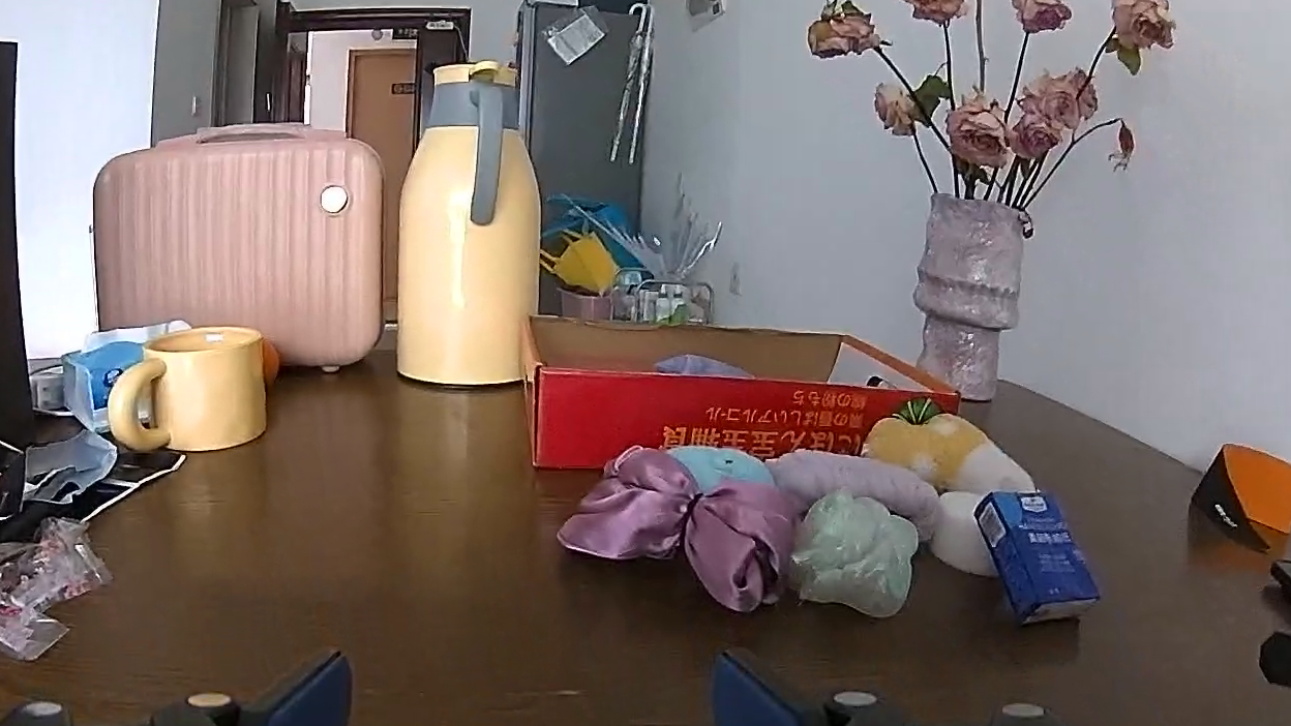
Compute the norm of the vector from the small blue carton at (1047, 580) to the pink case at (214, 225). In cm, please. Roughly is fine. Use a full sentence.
The pink case at (214, 225) lies at a distance from the small blue carton at (1047, 580) of about 74 cm.
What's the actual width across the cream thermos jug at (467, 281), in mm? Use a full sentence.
The cream thermos jug at (467, 281) is roughly 131 mm across.
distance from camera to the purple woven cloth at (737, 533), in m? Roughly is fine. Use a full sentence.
Seen from the camera, the purple woven cloth at (737, 533) lies at a depth of 0.36 m.
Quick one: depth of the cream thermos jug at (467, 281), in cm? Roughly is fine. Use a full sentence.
In camera coordinates, the cream thermos jug at (467, 281) has a depth of 70 cm.
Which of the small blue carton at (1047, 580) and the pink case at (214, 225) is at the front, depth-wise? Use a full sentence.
The nearer to the camera, of the small blue carton at (1047, 580) and the pink case at (214, 225), is the small blue carton.
